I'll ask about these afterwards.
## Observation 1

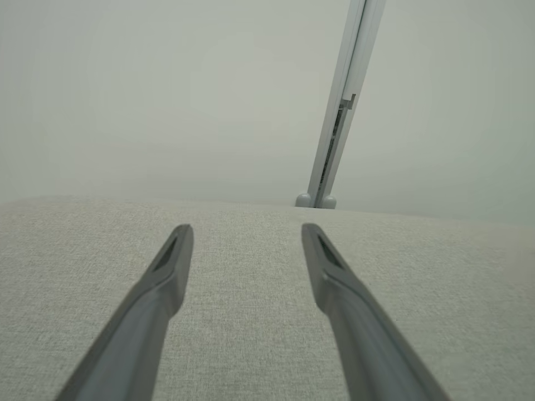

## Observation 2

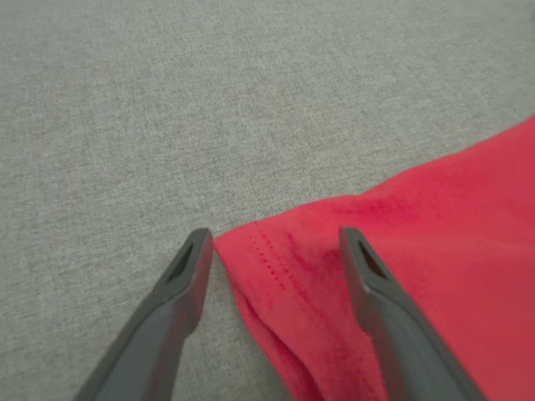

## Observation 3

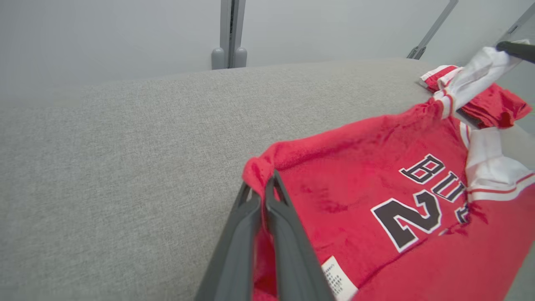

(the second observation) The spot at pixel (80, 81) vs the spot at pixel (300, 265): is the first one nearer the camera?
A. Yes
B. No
B. No
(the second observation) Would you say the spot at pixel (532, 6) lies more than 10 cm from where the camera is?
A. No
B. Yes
B. Yes
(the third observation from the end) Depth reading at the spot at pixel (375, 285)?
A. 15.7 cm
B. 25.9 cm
B. 25.9 cm
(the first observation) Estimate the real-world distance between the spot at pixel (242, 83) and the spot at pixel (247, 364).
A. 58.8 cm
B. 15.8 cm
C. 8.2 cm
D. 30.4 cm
A. 58.8 cm
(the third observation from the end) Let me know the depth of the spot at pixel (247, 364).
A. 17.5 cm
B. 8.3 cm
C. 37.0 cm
A. 17.5 cm
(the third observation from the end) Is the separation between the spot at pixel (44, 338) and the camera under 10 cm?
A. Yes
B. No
B. No
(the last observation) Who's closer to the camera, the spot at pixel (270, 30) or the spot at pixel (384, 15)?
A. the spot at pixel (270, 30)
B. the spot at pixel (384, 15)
A. the spot at pixel (270, 30)
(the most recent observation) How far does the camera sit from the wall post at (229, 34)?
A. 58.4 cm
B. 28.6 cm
A. 58.4 cm
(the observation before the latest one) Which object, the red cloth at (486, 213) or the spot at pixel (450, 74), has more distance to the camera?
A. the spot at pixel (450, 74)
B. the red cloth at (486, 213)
A. the spot at pixel (450, 74)
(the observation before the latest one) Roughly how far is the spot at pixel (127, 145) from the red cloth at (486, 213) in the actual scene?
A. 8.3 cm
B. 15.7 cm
B. 15.7 cm
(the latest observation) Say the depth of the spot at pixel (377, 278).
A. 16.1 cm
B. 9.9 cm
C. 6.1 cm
A. 16.1 cm
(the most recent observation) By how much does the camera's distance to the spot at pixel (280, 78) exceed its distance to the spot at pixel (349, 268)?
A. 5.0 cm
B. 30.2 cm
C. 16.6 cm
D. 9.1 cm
C. 16.6 cm
